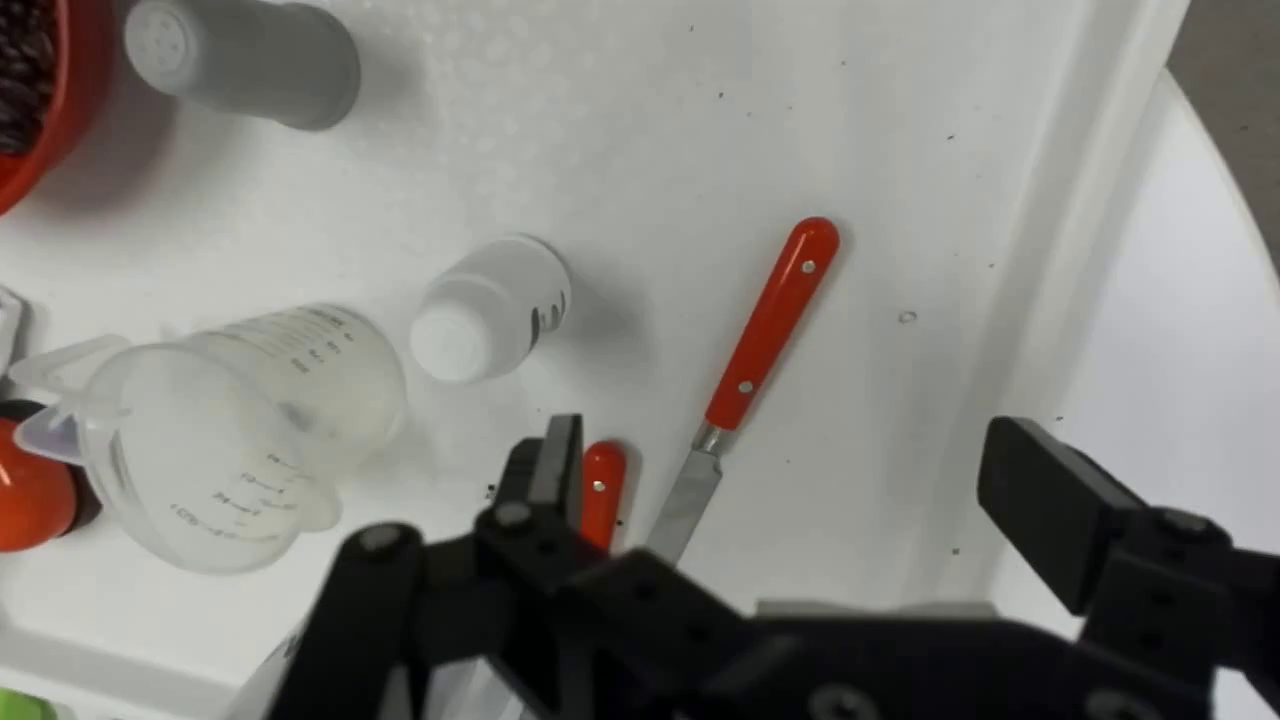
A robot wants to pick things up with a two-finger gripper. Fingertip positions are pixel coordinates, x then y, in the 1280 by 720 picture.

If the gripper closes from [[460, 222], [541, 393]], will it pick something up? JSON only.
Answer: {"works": true}

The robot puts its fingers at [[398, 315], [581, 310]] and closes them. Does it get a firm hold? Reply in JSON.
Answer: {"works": true}

